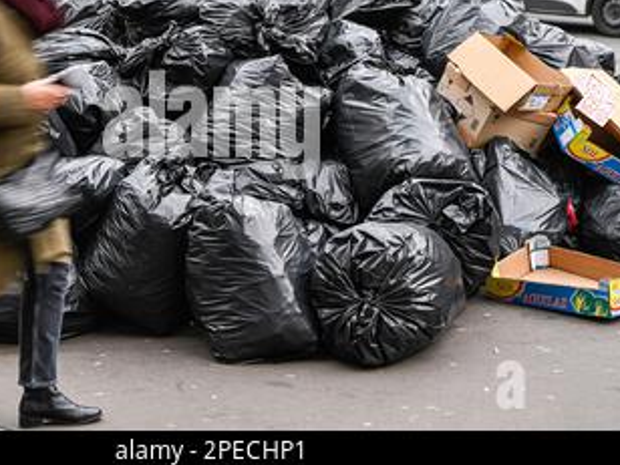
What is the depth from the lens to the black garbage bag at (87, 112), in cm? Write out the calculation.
Opposite edges: (85, 62), (85, 153)
True size across the line of sight ≈ 39.6 cm
Size in the image = 153 − 62 = 91 px
Focal length ≈ 1130 px
Depth = focal length × true size / size in the image = 1130 × 39.6 / 91 = 491.7 cm
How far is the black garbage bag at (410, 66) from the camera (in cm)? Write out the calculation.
Opposite edges: (385, 56), (437, 79)
True size across the line of sight ≈ 28.5 cm
Size in the image = √((437 − 385)² + (79 − 56)²) = 57 px
Depth = focal length × true size / size in the image = 1130 × 28.5 / 57 = 565.0 cm
